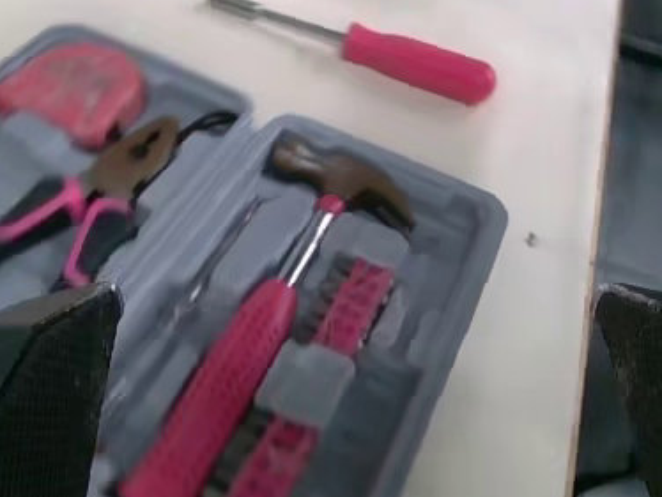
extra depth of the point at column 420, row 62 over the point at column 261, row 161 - 6.9 cm
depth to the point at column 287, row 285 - 27.3 cm
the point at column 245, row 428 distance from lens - 24.0 cm
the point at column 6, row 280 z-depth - 26.0 cm
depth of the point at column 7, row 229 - 26.9 cm
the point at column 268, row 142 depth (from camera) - 31.9 cm
